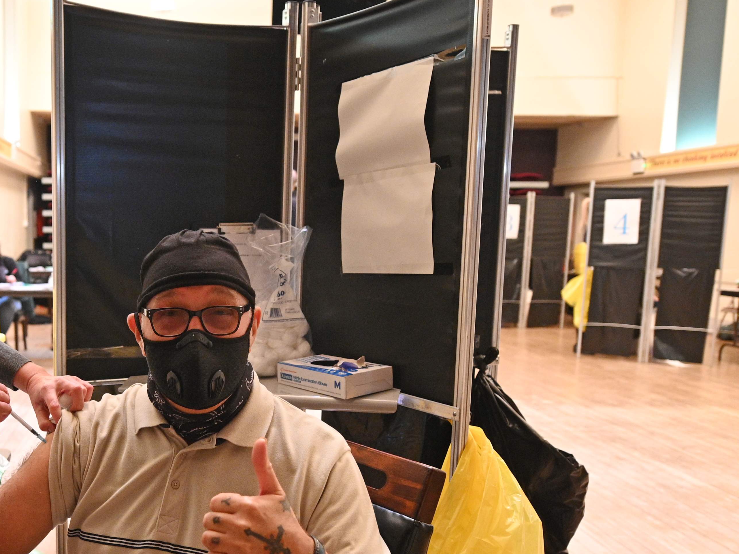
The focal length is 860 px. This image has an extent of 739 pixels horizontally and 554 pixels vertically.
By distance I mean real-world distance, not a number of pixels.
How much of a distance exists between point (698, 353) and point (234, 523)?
30.7ft

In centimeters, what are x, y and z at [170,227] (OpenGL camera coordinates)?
(-53, 13, -228)

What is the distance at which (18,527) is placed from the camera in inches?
49.5

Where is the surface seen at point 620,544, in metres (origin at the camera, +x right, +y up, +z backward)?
(1.04, -1.16, -3.93)

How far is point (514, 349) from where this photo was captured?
1053cm

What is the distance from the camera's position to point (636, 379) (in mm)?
8455

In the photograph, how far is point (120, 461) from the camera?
1298 mm

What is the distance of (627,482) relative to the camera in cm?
490

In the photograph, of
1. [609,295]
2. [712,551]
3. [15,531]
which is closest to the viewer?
[15,531]

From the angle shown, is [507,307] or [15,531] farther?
[507,307]

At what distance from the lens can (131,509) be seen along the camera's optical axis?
1.26 m

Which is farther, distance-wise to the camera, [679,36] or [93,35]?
[679,36]

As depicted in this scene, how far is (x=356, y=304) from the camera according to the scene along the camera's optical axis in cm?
236

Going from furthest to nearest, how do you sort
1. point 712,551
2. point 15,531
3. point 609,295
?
point 609,295 > point 712,551 > point 15,531

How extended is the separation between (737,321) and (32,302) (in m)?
7.90

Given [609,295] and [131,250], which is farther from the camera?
[609,295]

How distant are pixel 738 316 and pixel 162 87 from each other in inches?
385

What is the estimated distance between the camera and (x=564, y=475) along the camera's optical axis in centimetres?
211

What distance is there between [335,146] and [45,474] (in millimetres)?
1356

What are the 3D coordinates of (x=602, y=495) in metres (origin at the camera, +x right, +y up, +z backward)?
(1.13, -1.12, -4.62)

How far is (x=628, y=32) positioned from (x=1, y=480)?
15.0m

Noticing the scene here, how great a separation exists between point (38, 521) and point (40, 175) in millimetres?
13620

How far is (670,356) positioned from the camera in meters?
9.79
